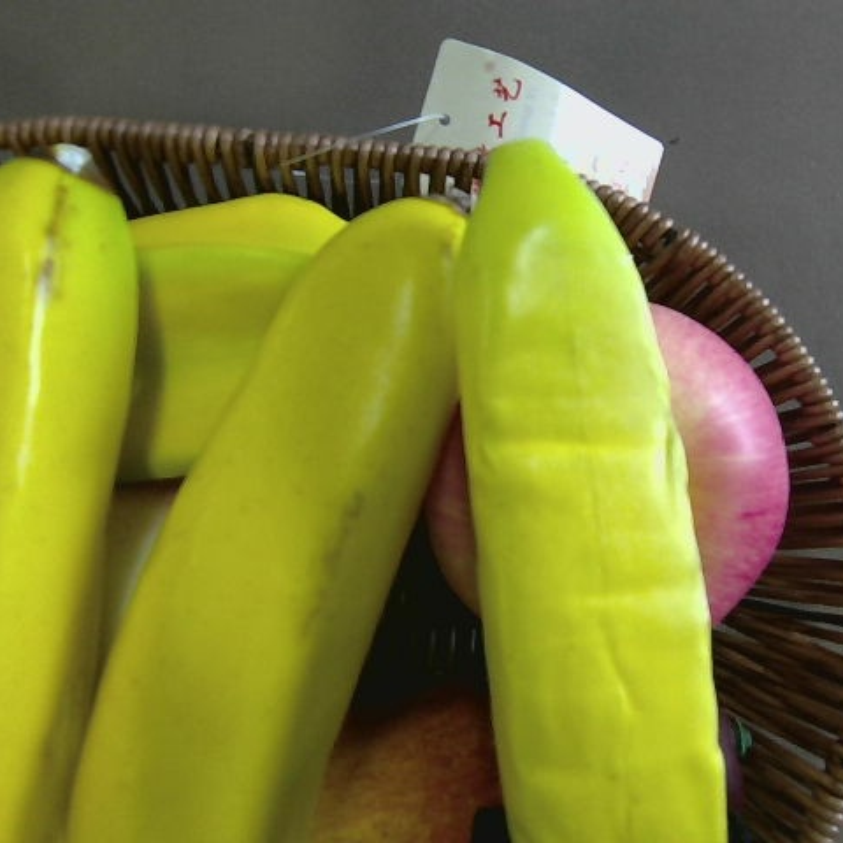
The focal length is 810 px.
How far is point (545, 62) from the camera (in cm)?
24.3
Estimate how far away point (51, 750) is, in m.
0.133
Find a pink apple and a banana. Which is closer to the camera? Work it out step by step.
Pink apple: at (724, 408), depth: about 16.1 cm
Banana: at (255, 610), depth: about 13.1 cm
Comparison: 13.1 < 16.1
Closer to the camera: banana
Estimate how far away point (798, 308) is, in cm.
24.3
